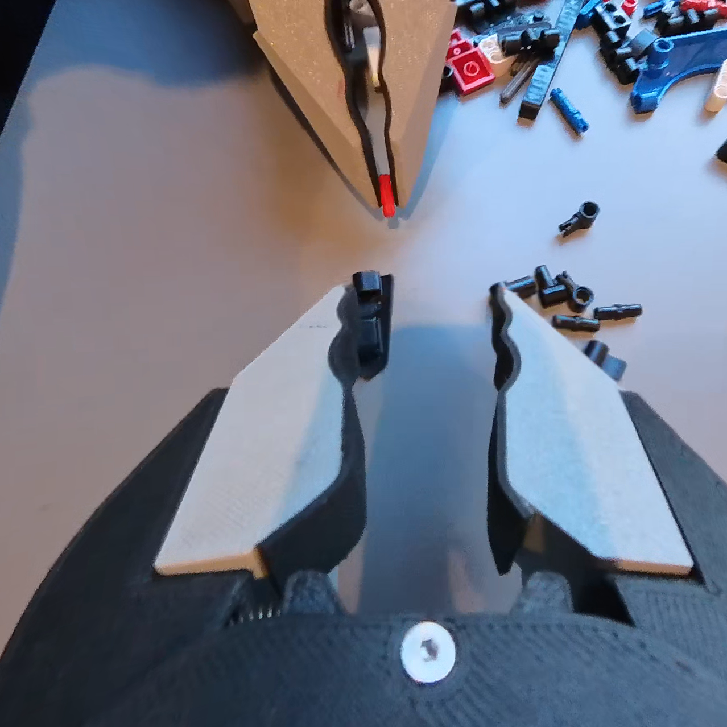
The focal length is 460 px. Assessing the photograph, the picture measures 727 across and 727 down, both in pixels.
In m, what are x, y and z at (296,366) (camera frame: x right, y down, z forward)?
(-0.013, 0.000, 0.102)

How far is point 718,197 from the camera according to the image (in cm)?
16.0

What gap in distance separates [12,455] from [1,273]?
0.236 feet

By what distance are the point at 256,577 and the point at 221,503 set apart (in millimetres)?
14

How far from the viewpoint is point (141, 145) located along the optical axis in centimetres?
20.6

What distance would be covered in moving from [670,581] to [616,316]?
0.377 ft

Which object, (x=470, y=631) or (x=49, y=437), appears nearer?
(x=470, y=631)

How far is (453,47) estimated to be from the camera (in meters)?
0.193

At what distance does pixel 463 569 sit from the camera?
0.465 ft

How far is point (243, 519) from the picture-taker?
72mm

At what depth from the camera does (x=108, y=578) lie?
0.221 ft

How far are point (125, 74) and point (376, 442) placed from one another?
203 mm

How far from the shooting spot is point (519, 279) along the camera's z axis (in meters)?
0.157

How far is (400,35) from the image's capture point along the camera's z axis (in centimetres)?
13.2

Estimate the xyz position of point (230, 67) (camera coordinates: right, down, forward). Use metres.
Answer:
(-0.058, -0.135, 0.212)

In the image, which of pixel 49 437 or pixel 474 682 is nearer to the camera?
pixel 474 682
